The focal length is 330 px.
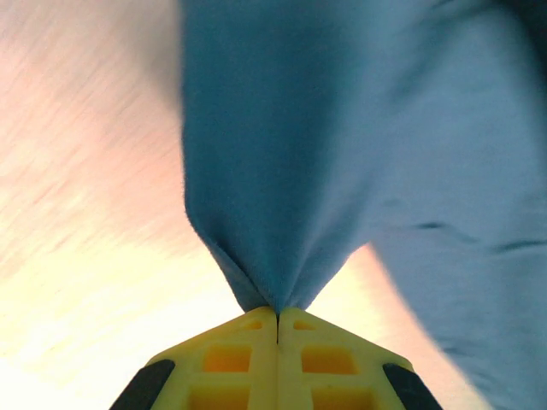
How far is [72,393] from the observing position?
0.229m

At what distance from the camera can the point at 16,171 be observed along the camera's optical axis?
7.69 inches

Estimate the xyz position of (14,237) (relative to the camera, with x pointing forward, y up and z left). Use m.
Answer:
(0.205, -0.021, 0.162)

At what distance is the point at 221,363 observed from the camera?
0.072 metres

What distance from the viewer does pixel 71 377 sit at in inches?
8.96

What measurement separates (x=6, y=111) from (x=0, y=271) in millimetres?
98

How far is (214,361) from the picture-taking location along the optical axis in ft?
0.233

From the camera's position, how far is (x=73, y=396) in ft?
0.753

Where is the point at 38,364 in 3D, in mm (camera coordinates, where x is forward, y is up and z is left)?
(217, -105, 155)

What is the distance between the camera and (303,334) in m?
0.074

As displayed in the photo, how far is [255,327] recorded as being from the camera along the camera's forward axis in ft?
0.258

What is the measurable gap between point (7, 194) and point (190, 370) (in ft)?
0.673

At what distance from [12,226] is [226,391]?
0.698 ft

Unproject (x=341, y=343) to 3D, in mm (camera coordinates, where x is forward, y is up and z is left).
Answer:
(70, -30, -14)

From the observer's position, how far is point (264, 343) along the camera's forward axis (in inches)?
2.76
